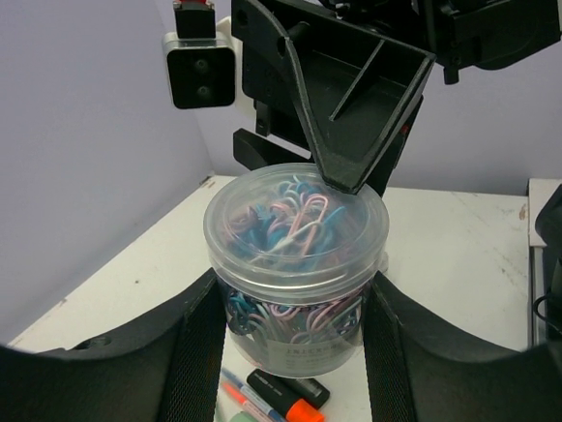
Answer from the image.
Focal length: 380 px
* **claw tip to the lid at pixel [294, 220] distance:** 44 mm.
